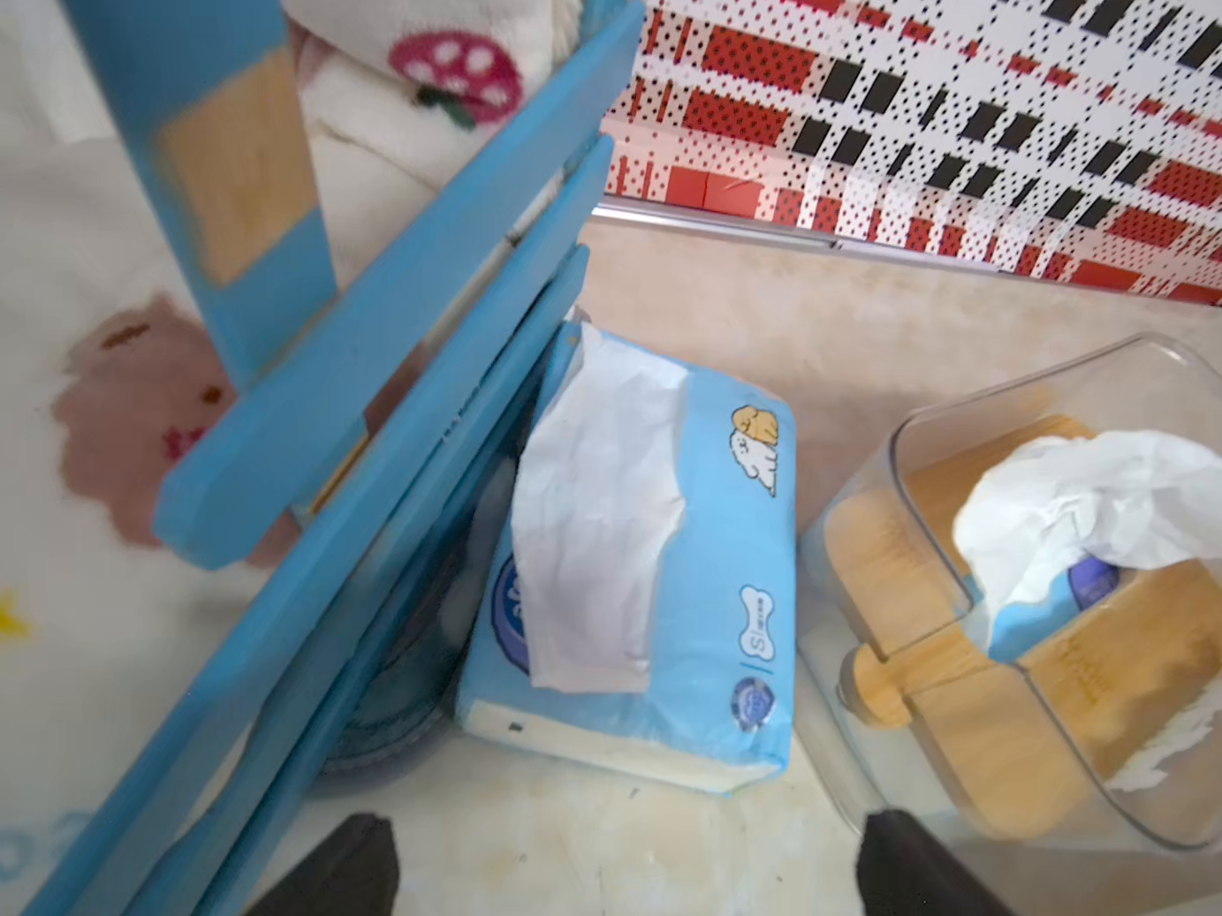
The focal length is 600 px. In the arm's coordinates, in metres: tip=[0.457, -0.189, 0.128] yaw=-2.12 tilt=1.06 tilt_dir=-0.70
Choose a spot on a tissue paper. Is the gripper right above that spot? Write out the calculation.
Tissue paper: pixel (682, 584)
Where the gripper would land: (528, 885)
Error right in the picture ≈ 0.033 m
Error up in the picture ≈ 0.072 m
Picture right, in the arm's axes = (cos(yaw), sin(yaw)) = (cos(-2.12), sin(-2.12)) = (-0.522, -0.853)
Picture up, in the arm's axes = (-sin(yaw), cos(yaw)) = (0.853, -0.522)
Move = error right * picture right + error up * picture up = 0.033 * (-0.522, -0.853) + 0.072 * (0.853, -0.522) = (0.044, -0.066) m
Target = tip + move = (0.457, -0.189) + (0.044, -0.066) = (0.501, -0.255) m
Distance to move = sqrt(0.044^2 + (-0.066)^2) = 0.079 m
Lined up (within 0.02 m)? 0.079 >= 0.02, so no
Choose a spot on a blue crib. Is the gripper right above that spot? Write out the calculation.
Blue crib: pixel (409, 310)
Where the gripper would land: (528, 885)
Error right in the picture ≈ -0.046 m
Error up in the picture ≈ 0.080 m
Picture right, in the arm's axes = (cos(yaw), sin(yaw)) = (cos(-2.12), sin(-2.12)) = (-0.522, -0.853)
Picture up, in the arm's axes = (-sin(yaw), cos(yaw)) = (0.853, -0.522)
Move = error right * picture right + error up * picture up = -0.046 * (-0.522, -0.853) + 0.080 * (0.853, -0.522) = (0.092, -0.003) m
Target = tip + move = (0.457, -0.189) + (0.092, -0.003) = (0.549, -0.192) m
Distance to move = sqrt(0.092^2 + (-0.003)^2) = 0.092 m
Lined up (within 0.02 m)? 0.092 >= 0.02, so no
